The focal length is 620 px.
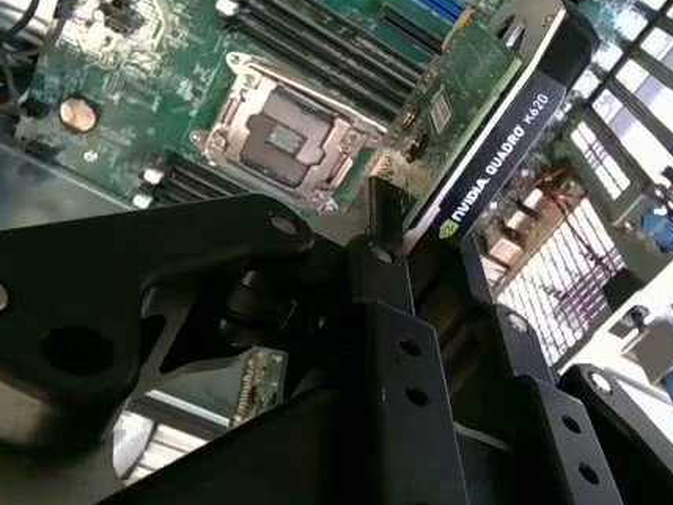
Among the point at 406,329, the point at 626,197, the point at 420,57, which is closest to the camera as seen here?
the point at 406,329

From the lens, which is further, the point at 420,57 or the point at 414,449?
the point at 420,57

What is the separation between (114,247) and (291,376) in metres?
0.038

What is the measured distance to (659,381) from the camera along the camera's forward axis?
45.1 cm

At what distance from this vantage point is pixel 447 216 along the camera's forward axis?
0.429ft

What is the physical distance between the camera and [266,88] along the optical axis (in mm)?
368

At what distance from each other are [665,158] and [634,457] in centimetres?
21.9

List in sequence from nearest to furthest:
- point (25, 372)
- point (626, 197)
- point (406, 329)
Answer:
1. point (25, 372)
2. point (406, 329)
3. point (626, 197)

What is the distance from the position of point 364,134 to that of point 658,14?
0.588 feet

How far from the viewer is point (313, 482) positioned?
0.072m

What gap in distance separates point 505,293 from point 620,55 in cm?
15.6

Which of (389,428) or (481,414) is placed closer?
(389,428)

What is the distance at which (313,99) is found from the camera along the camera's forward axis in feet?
1.208

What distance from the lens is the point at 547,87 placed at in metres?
0.117

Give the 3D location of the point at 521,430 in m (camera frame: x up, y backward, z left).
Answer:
(-0.026, -0.088, -0.027)

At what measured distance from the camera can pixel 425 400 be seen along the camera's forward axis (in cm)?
8.1

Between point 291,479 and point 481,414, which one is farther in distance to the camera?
point 481,414

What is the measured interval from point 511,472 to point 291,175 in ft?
1.071

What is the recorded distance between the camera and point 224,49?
0.360 meters

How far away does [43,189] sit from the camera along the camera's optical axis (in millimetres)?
384

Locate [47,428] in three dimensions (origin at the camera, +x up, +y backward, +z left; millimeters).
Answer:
(-18, -65, 29)

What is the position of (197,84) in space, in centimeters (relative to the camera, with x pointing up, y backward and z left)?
(9.9, -37.2, 8.1)
